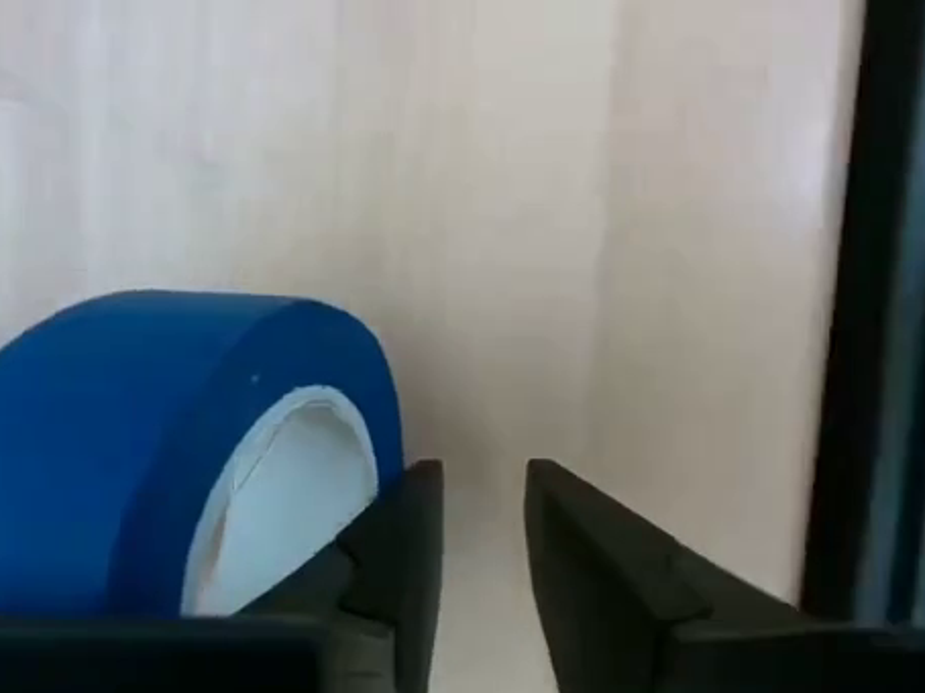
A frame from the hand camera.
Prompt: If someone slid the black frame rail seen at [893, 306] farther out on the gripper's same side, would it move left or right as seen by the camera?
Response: Right.

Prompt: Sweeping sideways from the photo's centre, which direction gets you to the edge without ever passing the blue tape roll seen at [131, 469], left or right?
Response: Right.

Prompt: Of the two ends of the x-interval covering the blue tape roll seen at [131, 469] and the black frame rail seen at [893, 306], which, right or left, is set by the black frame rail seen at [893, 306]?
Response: Right.

